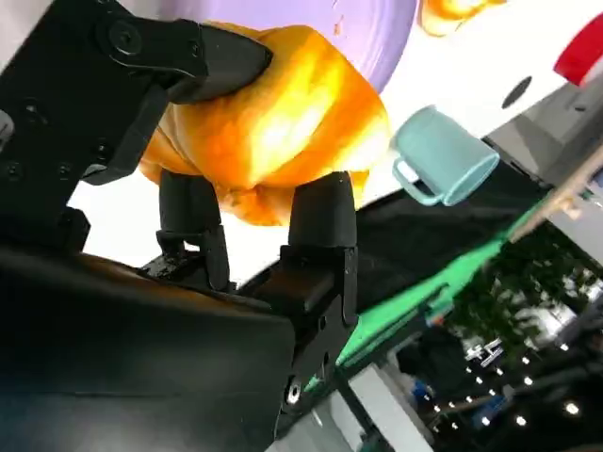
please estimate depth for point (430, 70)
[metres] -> About 0.362 m
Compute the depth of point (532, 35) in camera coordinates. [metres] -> About 0.440 m
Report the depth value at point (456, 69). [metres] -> About 0.392 m
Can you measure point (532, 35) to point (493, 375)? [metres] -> About 5.022 m
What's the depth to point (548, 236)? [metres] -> About 3.147 m
